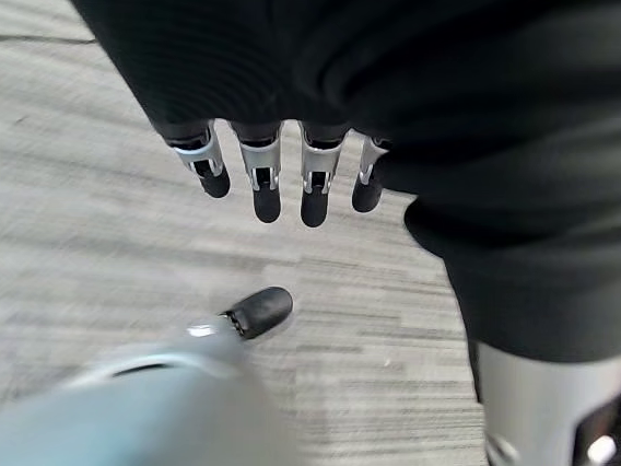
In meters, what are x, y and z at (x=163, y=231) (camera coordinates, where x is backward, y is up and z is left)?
(-0.584, 0.002, 0.253)

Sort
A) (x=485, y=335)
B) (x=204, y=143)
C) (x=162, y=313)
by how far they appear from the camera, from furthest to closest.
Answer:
1. (x=162, y=313)
2. (x=204, y=143)
3. (x=485, y=335)

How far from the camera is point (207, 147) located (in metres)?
0.14

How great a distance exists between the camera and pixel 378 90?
0.05 meters

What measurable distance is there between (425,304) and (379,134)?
74.4 centimetres

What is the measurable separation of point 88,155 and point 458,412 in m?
0.85

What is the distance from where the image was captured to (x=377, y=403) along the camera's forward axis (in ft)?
2.04

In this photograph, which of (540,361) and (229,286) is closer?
(540,361)

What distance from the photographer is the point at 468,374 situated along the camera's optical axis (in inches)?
28.83

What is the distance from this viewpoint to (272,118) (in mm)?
87

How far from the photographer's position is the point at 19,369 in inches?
17.92

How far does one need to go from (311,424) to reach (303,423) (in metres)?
0.01

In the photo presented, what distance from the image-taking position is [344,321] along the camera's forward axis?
0.65 meters

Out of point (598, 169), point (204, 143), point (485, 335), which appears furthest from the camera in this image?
point (204, 143)

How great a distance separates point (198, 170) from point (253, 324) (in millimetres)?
419

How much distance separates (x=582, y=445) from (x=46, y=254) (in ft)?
2.10

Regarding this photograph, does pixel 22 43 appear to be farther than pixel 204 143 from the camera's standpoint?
Yes

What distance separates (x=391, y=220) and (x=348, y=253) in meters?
0.15

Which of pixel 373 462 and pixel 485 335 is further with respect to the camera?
pixel 373 462

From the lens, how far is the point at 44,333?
480 millimetres

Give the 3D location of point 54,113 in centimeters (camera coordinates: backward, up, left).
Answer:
(-58.9, 20.1, 43.4)

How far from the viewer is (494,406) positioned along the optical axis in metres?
0.07

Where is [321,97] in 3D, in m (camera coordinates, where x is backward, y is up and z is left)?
(-0.061, 0.023, -0.002)
